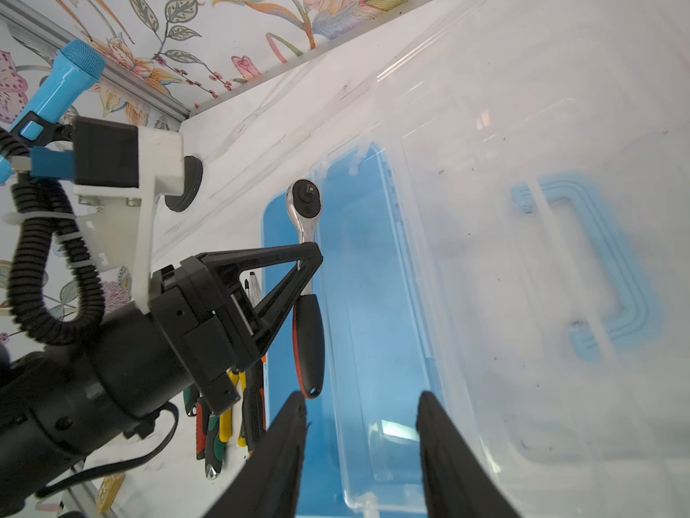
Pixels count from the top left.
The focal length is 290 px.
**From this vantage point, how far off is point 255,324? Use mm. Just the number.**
182

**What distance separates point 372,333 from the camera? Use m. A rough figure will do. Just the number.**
0.29

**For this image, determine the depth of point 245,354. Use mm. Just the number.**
163

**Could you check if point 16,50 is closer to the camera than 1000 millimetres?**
yes

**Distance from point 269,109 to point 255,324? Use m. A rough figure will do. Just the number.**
0.43

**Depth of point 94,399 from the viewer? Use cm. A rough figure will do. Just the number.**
14

